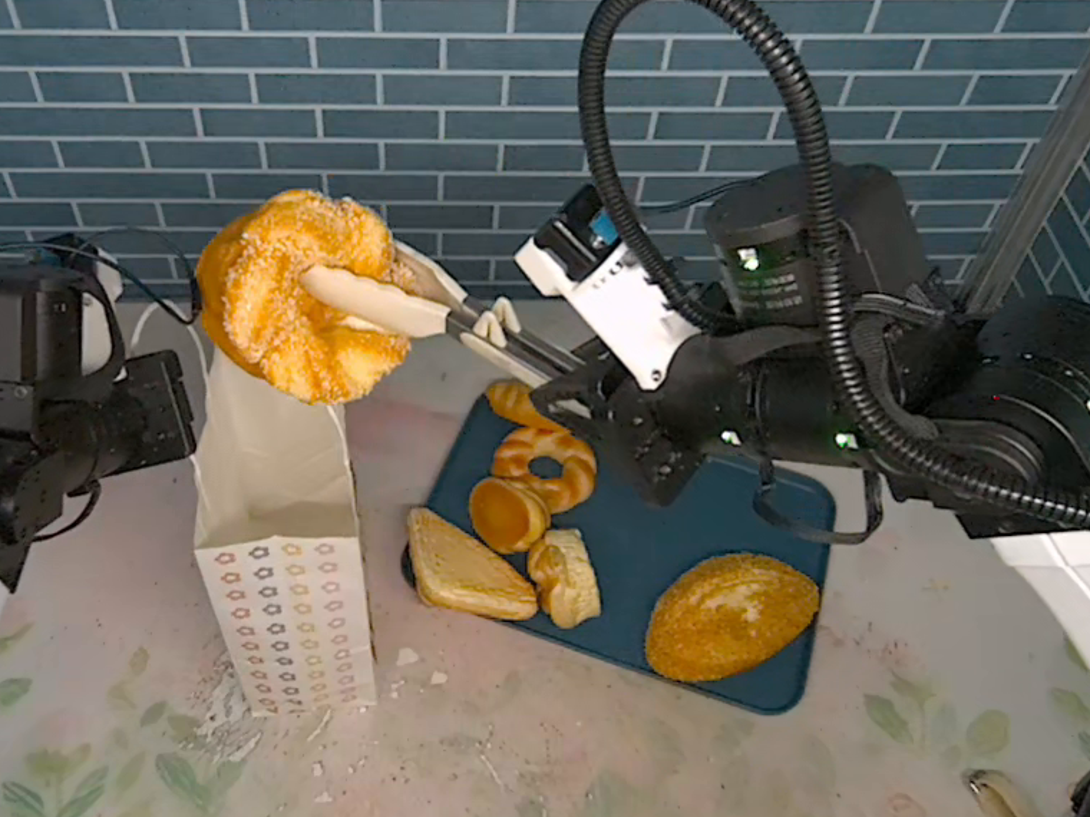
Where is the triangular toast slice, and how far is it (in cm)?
(452, 571), 94.8 cm
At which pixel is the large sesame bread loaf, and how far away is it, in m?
(719, 617), 0.920 m
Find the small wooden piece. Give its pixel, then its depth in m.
(988, 787), 0.861 m
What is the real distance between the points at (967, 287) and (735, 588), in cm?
59.1
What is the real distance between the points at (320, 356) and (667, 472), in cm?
20.7
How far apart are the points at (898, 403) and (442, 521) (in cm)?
64.2
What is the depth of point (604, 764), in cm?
89.6
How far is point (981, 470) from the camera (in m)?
0.367
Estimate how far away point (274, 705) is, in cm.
90.3
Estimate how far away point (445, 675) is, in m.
0.950
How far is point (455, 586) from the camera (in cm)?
92.9
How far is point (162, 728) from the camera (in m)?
0.918
